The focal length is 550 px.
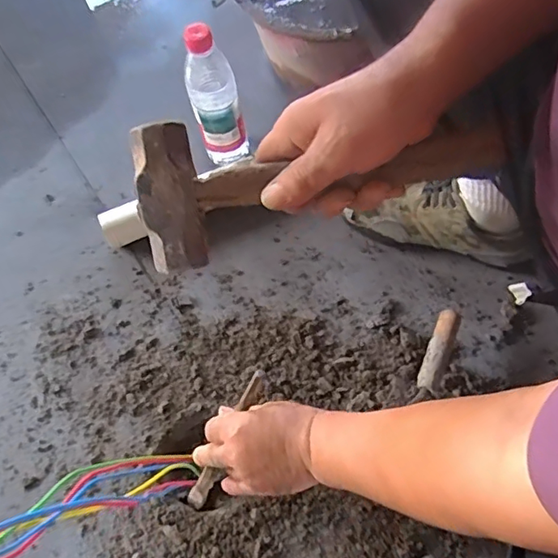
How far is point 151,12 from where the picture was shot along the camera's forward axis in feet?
3.244

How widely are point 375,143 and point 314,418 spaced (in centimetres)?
26.9

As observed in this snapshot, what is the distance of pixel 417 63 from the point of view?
0.333 meters

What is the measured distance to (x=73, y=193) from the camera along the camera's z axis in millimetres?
825

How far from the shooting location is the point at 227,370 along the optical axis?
685mm

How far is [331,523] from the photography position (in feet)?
1.991

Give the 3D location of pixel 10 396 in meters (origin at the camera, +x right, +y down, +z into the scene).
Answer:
(-0.335, 0.146, 0.698)

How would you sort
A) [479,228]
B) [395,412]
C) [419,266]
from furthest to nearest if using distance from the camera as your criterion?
[419,266] > [479,228] > [395,412]

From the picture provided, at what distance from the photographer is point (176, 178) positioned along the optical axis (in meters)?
0.364

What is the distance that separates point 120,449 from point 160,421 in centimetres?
5.5

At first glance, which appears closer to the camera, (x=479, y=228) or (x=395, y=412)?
(x=395, y=412)

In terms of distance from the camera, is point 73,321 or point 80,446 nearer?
point 80,446

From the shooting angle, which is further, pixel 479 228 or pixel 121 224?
pixel 121 224

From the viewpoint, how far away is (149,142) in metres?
0.363

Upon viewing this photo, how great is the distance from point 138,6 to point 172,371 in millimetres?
693

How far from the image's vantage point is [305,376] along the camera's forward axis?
2.201 feet

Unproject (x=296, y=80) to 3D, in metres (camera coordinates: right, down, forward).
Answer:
(0.030, -0.343, 0.935)

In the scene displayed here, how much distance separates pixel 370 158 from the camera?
33.9cm

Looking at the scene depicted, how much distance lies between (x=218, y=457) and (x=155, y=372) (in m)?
0.193

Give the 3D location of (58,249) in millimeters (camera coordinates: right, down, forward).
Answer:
(-311, -43, 781)

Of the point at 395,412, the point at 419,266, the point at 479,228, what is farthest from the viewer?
the point at 419,266

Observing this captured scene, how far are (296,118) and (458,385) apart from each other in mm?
428

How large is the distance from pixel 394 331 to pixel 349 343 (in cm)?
6.0
